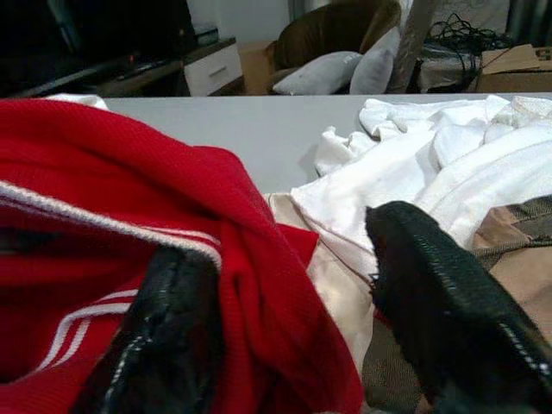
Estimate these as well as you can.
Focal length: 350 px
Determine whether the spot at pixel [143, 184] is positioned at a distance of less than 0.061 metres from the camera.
no

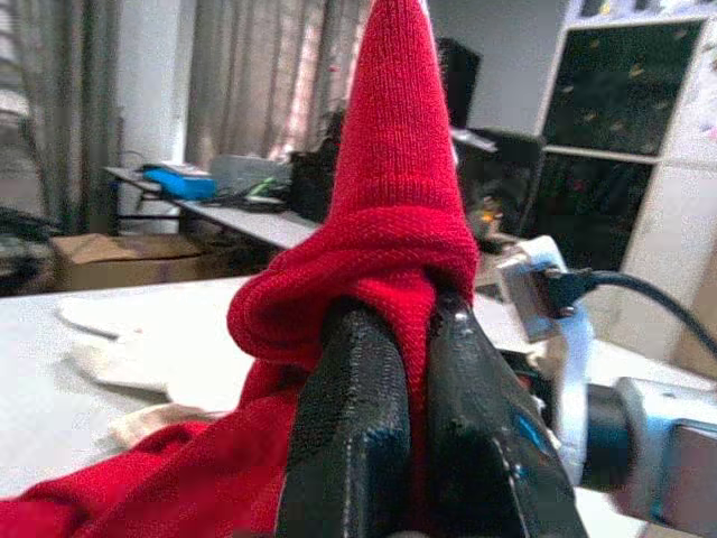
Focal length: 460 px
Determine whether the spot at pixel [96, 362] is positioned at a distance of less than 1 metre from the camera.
yes

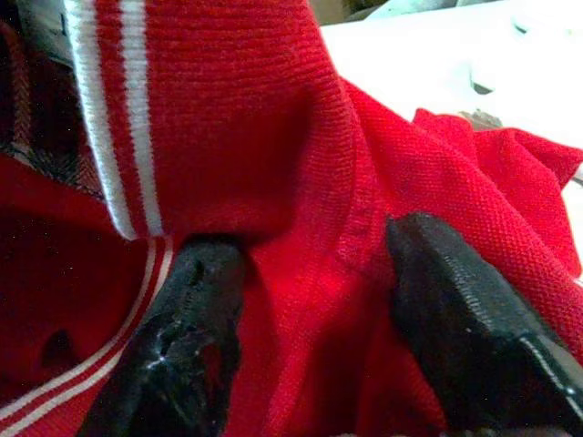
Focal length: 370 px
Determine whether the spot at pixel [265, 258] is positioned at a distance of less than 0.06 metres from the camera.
no

